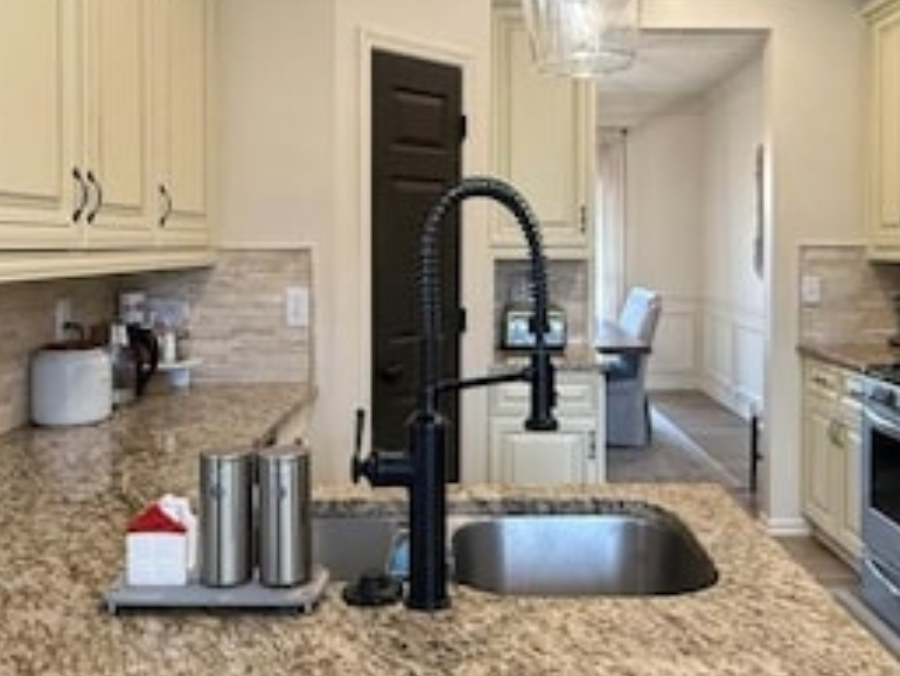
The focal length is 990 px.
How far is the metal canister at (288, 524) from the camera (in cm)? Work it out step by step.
Opposite edges: (283, 443), (286, 588)
Actual span ~ 18.5 cm
Span in pixels = sqrt((286 - 283)**2 + (588 - 443)**2) = 145 px
Distance from the camera = focal length * actual span / span in pixels = 990 * 18.5 / 145 = 126.3 cm
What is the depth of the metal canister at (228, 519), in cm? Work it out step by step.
Opposite edges: (226, 450), (225, 589)
Actual span ~ 17.7 cm
Span in pixels = sqrt((226 - 225)**2 + (589 - 450)**2) = 139 px
Distance from the camera = focal length * actual span / span in pixels = 990 * 17.7 / 139 = 126.1 cm
